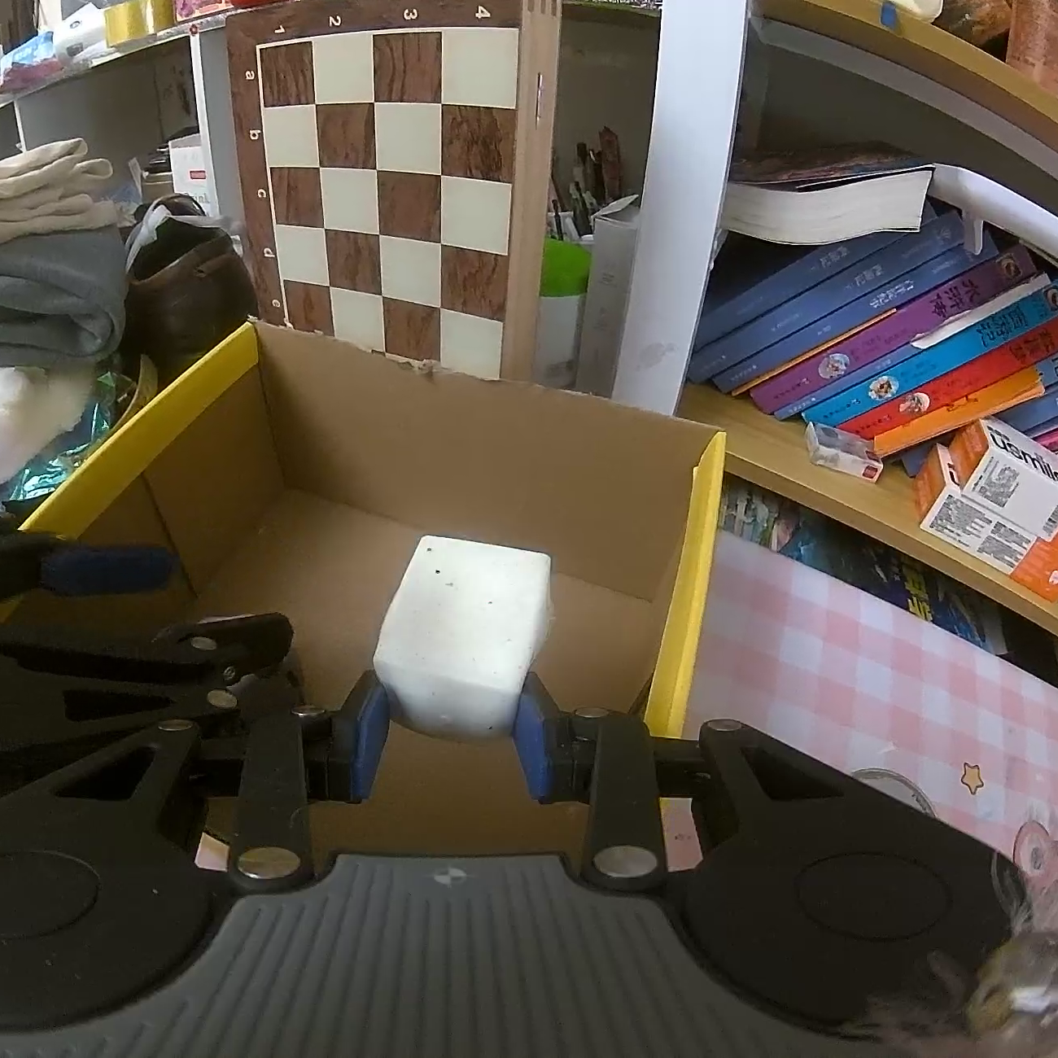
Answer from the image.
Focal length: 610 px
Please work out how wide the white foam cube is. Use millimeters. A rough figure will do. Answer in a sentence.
The white foam cube is roughly 37 millimetres across.

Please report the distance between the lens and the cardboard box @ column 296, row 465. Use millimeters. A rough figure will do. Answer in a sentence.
Along the camera's viewing axis, the cardboard box @ column 296, row 465 is 352 millimetres out.

